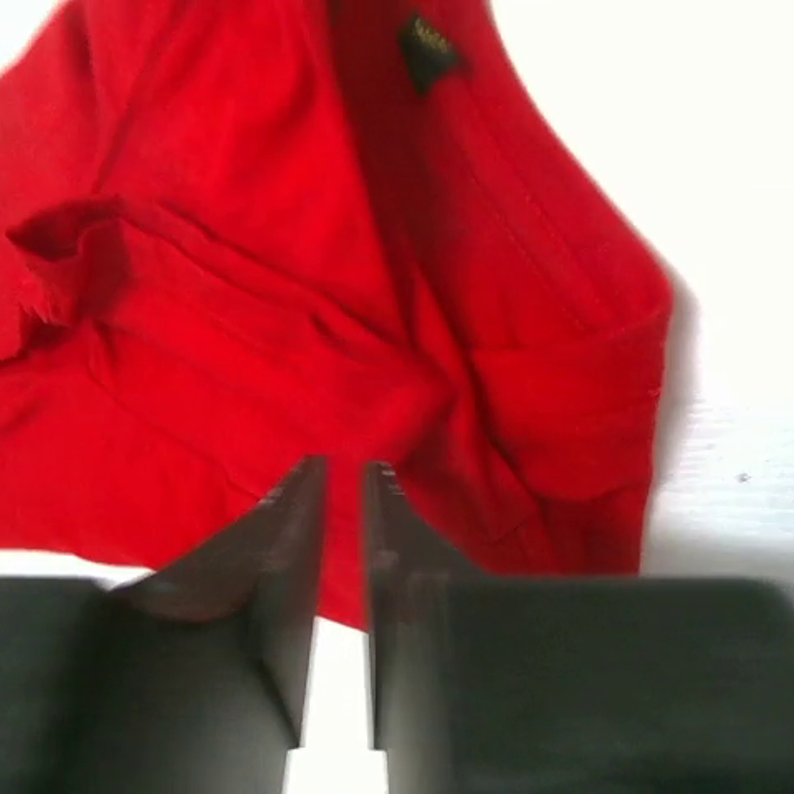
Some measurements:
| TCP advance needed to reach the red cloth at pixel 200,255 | 83 mm. |
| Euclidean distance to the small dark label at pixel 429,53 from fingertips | 103 mm. |
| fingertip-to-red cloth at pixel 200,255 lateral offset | Left: 47 mm. |
